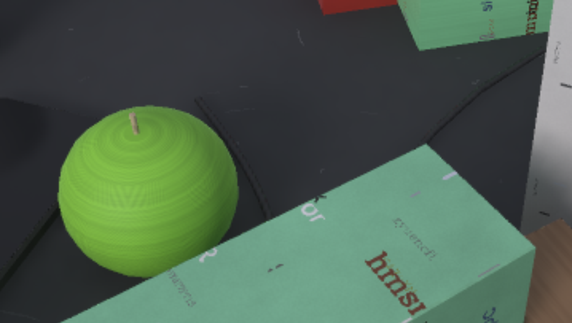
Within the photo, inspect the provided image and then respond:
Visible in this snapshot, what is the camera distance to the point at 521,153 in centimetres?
48.7

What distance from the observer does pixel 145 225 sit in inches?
15.84

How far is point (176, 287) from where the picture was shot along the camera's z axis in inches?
12.52

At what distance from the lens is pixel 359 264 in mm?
318

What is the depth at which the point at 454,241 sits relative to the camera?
0.322 metres

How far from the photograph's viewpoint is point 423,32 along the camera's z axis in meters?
0.543

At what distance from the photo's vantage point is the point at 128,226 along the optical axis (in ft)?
1.321

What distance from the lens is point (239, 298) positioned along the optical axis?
31.3 cm

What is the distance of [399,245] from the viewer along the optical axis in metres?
0.323
